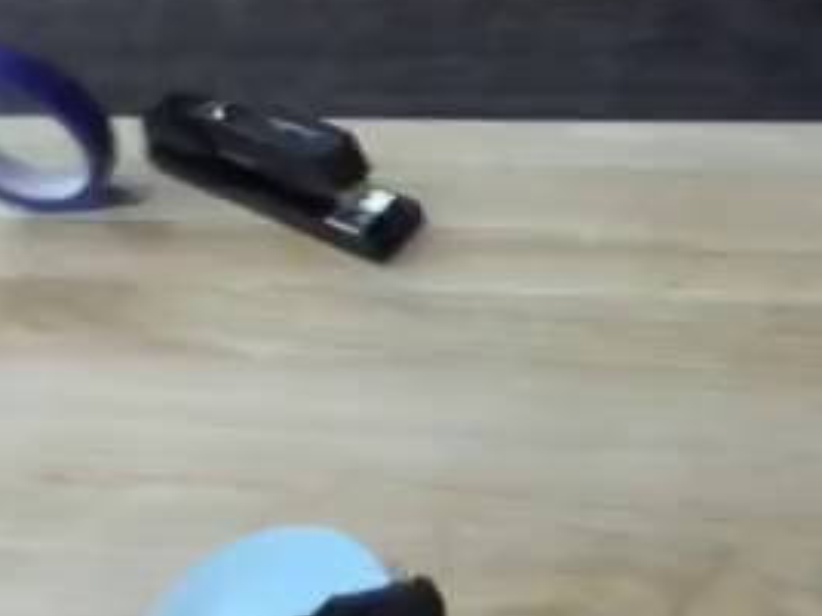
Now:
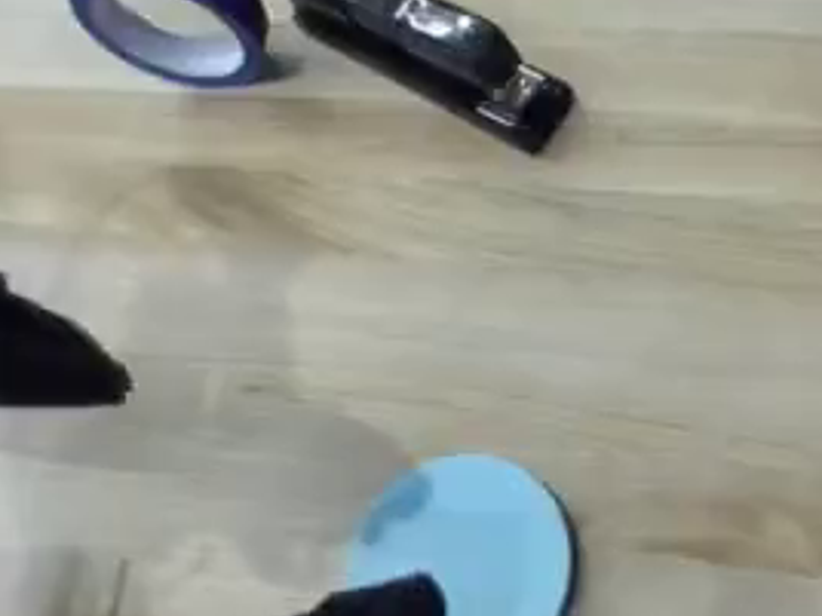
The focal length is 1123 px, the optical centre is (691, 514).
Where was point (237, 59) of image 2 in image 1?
[81, 182]
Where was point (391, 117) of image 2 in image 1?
[237, 235]
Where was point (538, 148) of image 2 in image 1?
[385, 259]
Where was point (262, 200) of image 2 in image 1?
[92, 307]
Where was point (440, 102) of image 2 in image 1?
[286, 221]
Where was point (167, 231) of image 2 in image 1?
out of view
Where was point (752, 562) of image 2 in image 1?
out of view
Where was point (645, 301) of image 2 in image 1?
[490, 386]
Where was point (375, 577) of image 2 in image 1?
out of view
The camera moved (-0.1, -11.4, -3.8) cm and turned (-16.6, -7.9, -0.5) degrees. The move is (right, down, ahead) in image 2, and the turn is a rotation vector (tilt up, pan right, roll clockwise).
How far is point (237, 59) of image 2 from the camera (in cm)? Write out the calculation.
Same point in image 1: (81, 182)
Lens distortion: small
Without the rotation = (81, 182) rotated by (16.6, 7.9, 0.5) degrees = (206, -184)
Shift in y = -184 - 59 = -243 px
Pixels from centre = -184 - 514 = -698 px
Depth = (focal length * move down - pixels from centre * move ahead) / shift = (1123 * (-11.4) - (-698) * (-3.8)) / (-243) = (-12802.2 - 2652.4) / (-243) = -15454.6 / (-243) = 63.6 cm
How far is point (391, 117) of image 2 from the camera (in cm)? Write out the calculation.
Same point in image 1: (237, 235)
Lens distortion: small
Without the rotation = (237, 235) rotated by (16.6, 7.9, 0.5) degrees = (370, -129)
Shift in y = -129 - 117 = -246 px
Pixels from centre = -129 - 514 = -643 px
Depth = (focal length * move down - pixels from centre * move ahead) / shift = (1123 * (-11.4) - (-643) * (-3.8)) / (-246) = (-12802.2 - 2443.4) / (-246) = -15245.6 / (-246) = 62.0 cm
